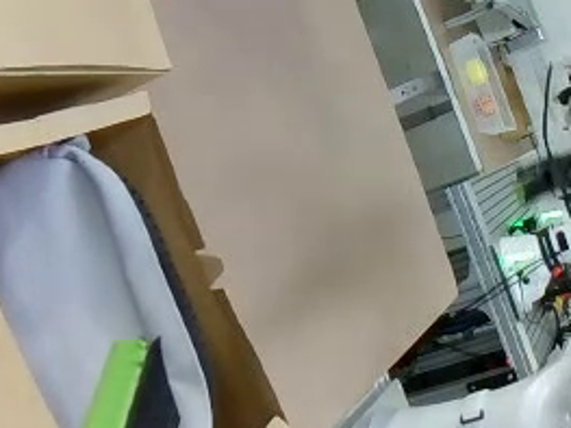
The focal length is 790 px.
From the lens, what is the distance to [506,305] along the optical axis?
195.5 centimetres

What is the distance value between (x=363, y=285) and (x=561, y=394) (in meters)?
0.308

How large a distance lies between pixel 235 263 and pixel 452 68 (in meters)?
1.432

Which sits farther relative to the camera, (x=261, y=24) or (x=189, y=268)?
(x=261, y=24)

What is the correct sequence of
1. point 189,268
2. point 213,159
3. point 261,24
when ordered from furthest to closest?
1. point 261,24
2. point 213,159
3. point 189,268

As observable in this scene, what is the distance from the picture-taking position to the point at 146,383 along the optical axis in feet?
0.420

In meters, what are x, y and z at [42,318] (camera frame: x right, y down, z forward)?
(-0.129, 0.056, 0.405)

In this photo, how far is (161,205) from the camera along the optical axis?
0.508m

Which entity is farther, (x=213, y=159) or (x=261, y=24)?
(x=261, y=24)

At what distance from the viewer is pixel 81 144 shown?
17.26 inches

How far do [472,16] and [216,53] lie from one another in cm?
147.4

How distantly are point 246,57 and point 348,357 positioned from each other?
333mm

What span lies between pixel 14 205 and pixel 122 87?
139 mm

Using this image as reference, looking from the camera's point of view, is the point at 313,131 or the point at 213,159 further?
the point at 313,131

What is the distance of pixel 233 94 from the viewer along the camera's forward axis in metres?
0.776

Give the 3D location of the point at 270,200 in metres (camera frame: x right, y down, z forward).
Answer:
(-0.015, -0.013, 0.774)

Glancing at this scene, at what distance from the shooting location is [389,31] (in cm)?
275.1

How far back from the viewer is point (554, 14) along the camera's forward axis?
3.121 metres

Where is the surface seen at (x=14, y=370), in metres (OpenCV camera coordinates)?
(-0.122, 0.071, 0.336)

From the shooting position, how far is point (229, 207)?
709 mm

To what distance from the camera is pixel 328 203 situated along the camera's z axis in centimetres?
88.9

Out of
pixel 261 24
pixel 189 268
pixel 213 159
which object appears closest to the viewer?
pixel 189 268

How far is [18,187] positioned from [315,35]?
2.167ft
